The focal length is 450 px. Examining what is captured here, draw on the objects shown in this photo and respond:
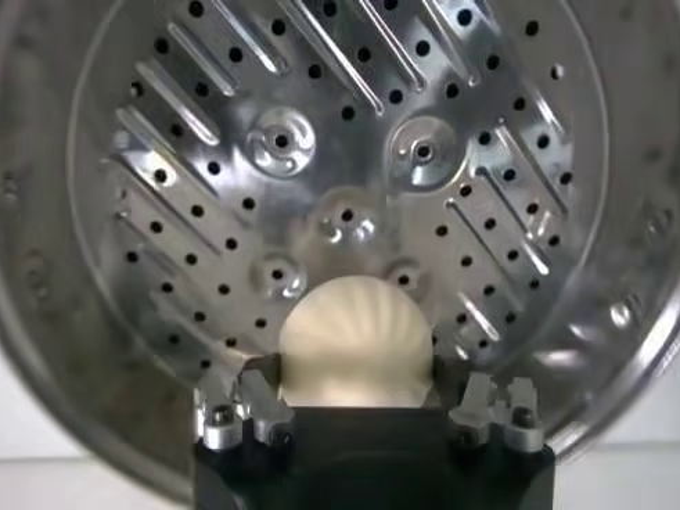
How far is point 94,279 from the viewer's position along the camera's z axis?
238 mm

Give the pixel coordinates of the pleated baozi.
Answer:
[355,340]

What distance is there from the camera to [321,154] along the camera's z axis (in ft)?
0.751

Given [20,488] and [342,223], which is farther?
[20,488]

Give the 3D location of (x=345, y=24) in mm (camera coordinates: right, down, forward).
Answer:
(2, -105, 207)

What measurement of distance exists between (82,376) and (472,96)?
230mm

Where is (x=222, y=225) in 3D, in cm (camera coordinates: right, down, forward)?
(-6.3, -1.6, 24.0)

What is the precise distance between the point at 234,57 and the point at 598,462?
0.555 metres

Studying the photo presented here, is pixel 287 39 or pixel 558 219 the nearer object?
pixel 287 39

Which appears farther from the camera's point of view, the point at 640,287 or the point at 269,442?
the point at 640,287

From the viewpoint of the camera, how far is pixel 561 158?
0.780ft

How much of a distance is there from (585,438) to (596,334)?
54 mm

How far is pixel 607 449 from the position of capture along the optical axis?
0.523 meters

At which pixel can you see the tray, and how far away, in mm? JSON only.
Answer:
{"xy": [345, 154], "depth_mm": 230}

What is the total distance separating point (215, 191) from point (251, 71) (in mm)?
62

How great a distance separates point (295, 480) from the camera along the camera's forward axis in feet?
0.421

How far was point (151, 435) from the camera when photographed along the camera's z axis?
21.7cm

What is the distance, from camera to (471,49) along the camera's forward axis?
215 mm

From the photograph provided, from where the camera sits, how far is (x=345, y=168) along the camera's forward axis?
23.2cm
